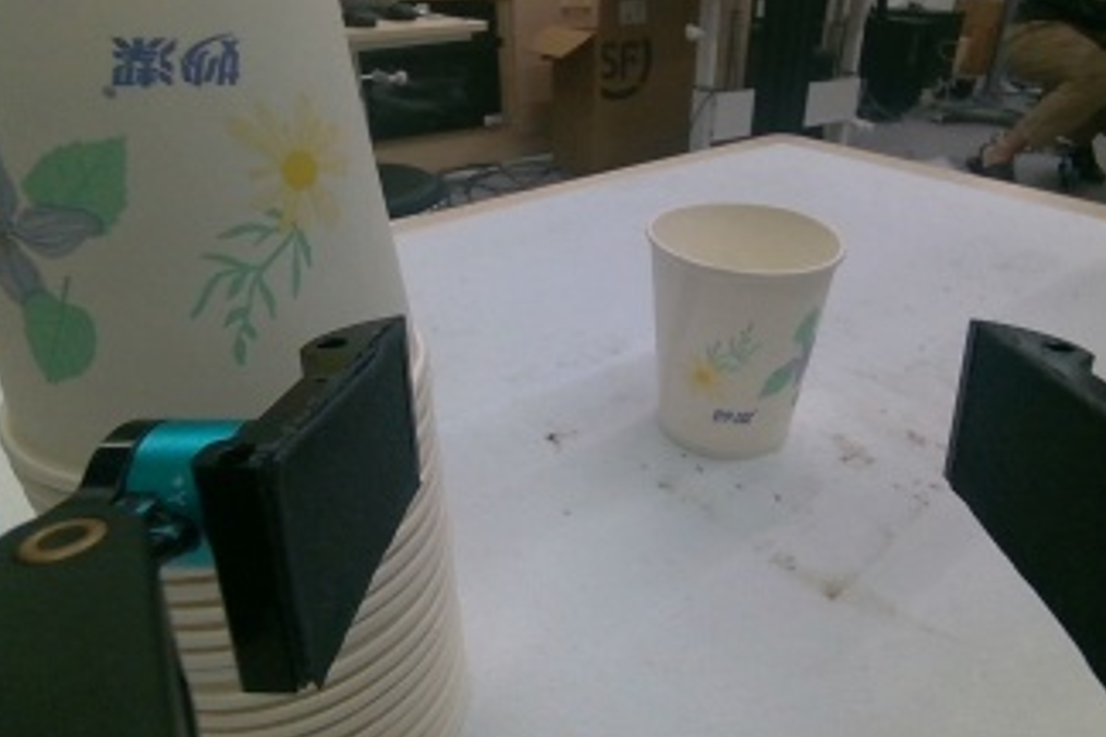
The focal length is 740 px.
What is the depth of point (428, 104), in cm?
269.6
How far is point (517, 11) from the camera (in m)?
2.751
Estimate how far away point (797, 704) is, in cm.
19.3
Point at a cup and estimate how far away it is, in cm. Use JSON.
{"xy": [725, 397], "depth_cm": 26.7}
